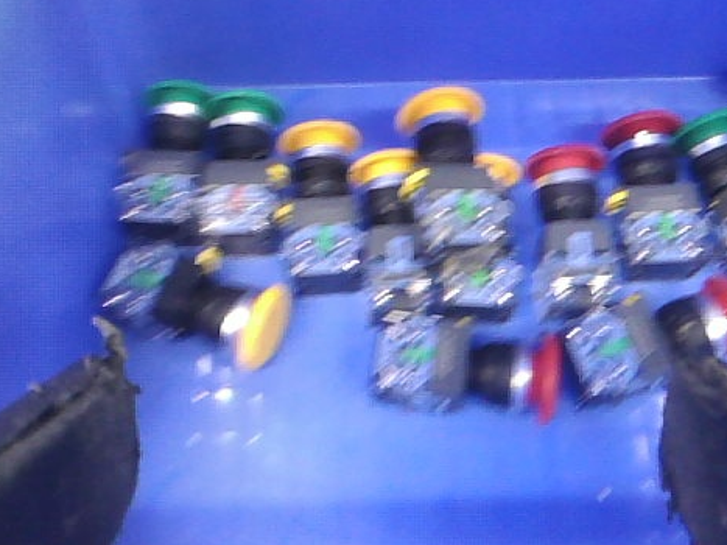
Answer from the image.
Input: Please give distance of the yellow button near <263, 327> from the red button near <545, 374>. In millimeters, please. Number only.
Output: 119
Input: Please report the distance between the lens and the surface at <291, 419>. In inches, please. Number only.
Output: 13.4
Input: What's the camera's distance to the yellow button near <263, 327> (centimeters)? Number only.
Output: 32.9
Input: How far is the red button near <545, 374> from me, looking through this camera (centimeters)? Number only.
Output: 31.2
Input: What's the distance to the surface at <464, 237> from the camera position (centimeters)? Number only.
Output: 31.0
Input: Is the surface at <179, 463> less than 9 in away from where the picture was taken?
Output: No
